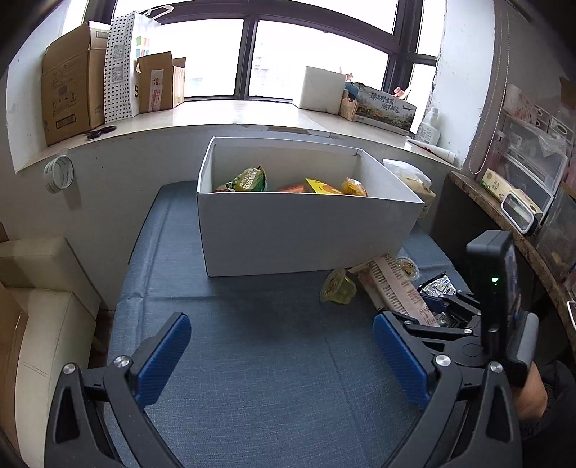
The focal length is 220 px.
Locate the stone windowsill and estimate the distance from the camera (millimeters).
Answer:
[230,115], 469 millimeters

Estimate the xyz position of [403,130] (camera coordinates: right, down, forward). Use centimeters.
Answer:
(51.5, -51.4, 75.0)

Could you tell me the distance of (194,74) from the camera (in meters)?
0.67

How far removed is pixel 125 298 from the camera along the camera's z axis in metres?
0.22

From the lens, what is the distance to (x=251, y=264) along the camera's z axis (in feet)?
0.88

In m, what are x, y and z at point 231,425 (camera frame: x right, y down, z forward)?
(-0.047, 0.160, 0.150)

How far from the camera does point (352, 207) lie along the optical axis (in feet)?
0.78

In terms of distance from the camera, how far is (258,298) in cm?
26.1

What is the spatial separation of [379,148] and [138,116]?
721 mm

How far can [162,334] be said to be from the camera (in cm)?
8.3

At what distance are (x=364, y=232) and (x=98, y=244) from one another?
69.1cm

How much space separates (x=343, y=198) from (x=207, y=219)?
0.14 metres

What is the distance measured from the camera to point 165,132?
360mm

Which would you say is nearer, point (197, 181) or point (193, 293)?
point (193, 293)

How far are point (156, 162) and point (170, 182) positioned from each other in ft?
0.19

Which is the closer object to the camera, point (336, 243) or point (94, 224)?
point (336, 243)

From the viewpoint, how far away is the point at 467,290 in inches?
12.44

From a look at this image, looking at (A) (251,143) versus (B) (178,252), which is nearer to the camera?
(B) (178,252)

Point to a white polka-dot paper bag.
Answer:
[119,68]

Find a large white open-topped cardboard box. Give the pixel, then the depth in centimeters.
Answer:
(305, 233), 25.0 centimeters
